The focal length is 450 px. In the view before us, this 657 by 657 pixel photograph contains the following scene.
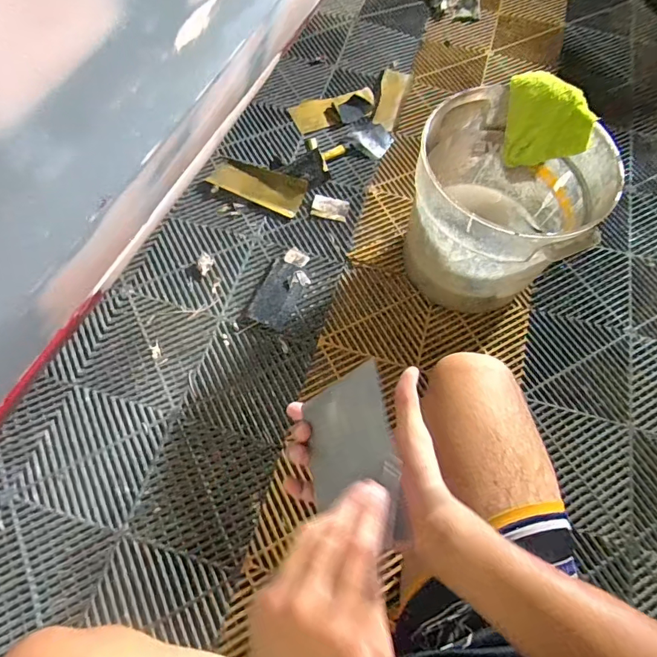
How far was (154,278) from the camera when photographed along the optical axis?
0.90m

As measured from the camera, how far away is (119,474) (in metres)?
0.76

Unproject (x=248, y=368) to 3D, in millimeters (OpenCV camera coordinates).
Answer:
(-149, 75, 842)

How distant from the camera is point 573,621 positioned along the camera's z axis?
32.5 cm

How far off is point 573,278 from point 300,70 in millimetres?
817

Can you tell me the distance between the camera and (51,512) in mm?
729

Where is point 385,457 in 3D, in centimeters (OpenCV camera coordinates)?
(4.6, 10.4, 36.6)

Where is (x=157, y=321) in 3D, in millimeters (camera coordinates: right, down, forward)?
(-329, -14, 872)

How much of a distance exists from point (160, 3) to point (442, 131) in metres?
0.47

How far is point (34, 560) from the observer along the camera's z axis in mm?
703

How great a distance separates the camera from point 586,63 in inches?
46.84

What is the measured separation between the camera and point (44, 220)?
427 mm

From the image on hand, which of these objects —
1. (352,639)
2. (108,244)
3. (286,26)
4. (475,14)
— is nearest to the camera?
(352,639)

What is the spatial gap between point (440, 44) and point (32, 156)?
110.5 cm

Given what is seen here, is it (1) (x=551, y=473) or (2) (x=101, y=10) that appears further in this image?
(1) (x=551, y=473)

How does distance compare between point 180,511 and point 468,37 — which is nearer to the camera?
point 180,511

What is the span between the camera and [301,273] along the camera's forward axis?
2.965 ft

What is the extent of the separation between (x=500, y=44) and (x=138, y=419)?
1.22 m

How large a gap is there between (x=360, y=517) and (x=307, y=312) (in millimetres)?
614

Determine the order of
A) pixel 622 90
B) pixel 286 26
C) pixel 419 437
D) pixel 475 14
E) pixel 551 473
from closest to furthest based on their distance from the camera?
pixel 419 437 → pixel 551 473 → pixel 286 26 → pixel 622 90 → pixel 475 14

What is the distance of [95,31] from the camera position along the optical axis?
0.39m

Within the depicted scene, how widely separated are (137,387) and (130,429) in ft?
0.24
